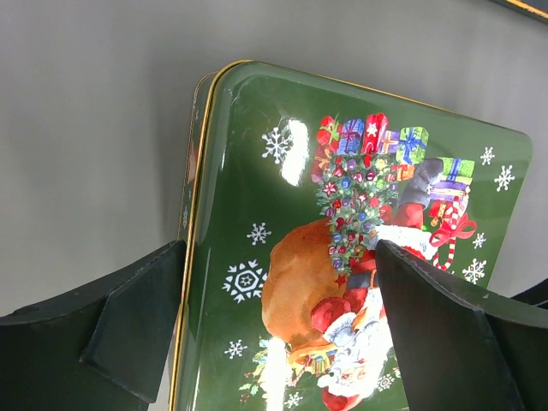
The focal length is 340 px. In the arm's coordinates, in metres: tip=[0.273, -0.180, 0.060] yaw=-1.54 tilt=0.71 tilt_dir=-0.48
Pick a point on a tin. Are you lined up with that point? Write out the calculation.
Tin: pixel (311, 167)
Where the gripper would land, going straight down: (280, 249)
Gap right in the image ≈ 0.006 m
Gap up in the image ≈ 0.039 m
Image right, in the arm's axes = (cos(yaw), sin(yaw)) = (cos(-1.54), sin(-1.54)) = (0.031, -1.000)
Image up, in the arm's axes = (-sin(yaw), cos(yaw)) = (1.000, 0.031)
Move = gap right × image right + gap up × image up = 0.006 × (0.031, -1.000) + 0.039 × (1.000, 0.031) = (0.039, -0.005) m
Goal = tip + move = (0.273, -0.180) + (0.039, -0.005) = (0.312, -0.185) m
Length of the move = √(0.039² + (-0.005)²) = 0.039 m
Lined up (within 0.02 m)? 0.039 ≥ 0.02, so no
